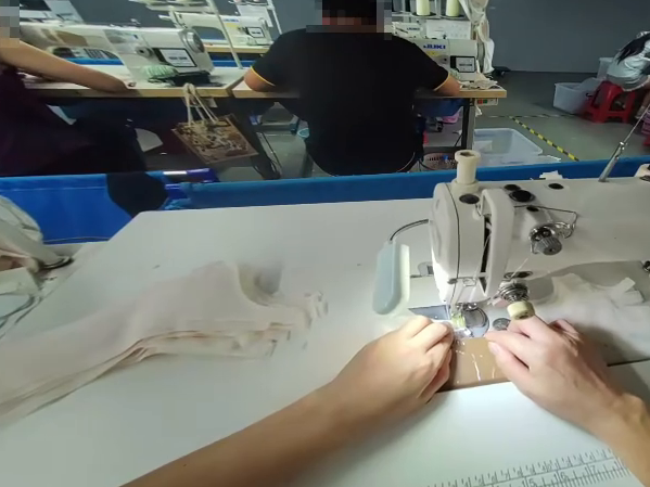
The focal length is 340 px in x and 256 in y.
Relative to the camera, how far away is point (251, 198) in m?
0.762

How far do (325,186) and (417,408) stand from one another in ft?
1.833

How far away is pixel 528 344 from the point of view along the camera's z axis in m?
0.259

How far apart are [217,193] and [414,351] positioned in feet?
1.976

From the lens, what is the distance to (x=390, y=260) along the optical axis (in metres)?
0.265

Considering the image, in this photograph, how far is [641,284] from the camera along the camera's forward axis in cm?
32.3

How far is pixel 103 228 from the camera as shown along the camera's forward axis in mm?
1084

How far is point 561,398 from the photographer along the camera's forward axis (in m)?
0.225

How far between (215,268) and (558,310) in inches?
15.67

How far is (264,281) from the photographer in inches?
19.12

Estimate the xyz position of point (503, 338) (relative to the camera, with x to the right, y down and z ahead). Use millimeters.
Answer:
(157, 120, 287)

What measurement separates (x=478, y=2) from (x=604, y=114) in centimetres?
278.9

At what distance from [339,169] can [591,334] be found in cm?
114.3

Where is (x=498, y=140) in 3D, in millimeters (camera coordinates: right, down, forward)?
(1099, -939, 2063)

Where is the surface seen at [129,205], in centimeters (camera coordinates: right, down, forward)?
(-40.1, -11.7, 101.3)

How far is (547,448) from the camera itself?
23.3cm

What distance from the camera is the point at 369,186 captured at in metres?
0.711
